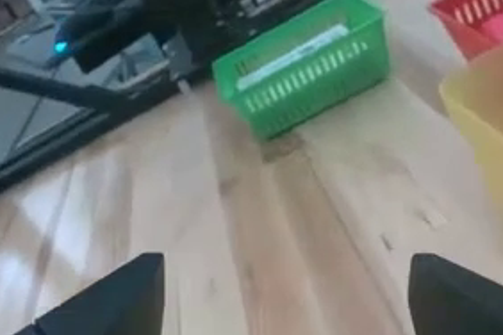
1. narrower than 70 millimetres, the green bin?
No.
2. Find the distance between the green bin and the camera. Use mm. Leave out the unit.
476
